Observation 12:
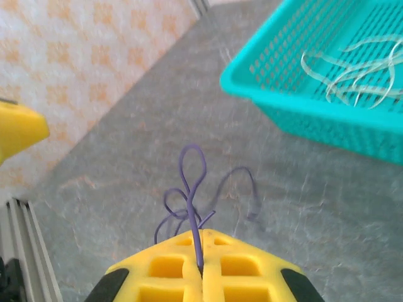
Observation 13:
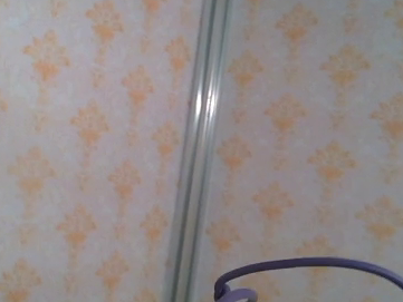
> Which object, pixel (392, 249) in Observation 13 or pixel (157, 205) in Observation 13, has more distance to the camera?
pixel (157, 205) in Observation 13
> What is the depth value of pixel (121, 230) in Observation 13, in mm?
575 mm
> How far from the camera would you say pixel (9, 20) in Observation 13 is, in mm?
420 mm
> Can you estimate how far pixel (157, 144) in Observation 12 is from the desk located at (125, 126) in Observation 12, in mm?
134 mm
